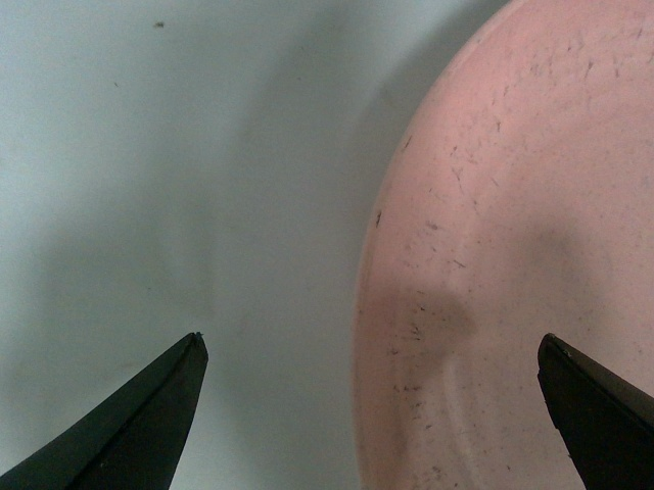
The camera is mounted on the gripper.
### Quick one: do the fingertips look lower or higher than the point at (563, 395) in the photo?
Higher

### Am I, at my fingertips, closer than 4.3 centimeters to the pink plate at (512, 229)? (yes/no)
No

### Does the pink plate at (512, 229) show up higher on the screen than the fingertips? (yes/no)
Yes

